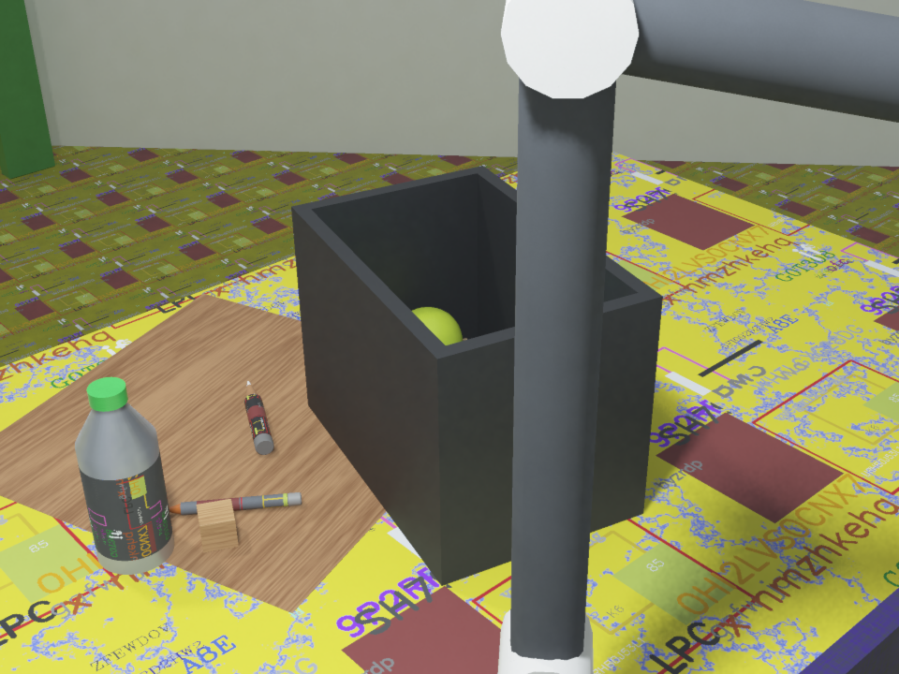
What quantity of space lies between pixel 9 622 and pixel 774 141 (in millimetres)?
3433

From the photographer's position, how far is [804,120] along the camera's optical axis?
394.0 cm

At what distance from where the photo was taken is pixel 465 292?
124.6 cm

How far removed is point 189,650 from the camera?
3.113 ft

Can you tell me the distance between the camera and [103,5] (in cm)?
395.7

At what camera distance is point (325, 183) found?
3.929m

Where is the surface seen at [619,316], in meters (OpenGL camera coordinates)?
(0.133, 0.016, -0.960)

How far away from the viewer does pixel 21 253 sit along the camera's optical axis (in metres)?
3.525

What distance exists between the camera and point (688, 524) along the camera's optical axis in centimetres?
107.1

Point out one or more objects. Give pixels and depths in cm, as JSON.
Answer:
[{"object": "bottle", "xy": [123, 482], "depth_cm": 97.6}]

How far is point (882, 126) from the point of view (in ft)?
12.887

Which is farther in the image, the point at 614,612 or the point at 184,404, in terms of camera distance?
the point at 184,404

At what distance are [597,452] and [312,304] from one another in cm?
30.5

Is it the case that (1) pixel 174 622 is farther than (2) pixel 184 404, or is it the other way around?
(2) pixel 184 404

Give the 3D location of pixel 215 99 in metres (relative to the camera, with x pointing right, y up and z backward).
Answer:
(-0.779, 0.792, -4.089)

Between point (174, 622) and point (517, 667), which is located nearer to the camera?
point (517, 667)

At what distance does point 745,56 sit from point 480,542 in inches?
21.95

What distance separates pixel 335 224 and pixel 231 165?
302.5 cm
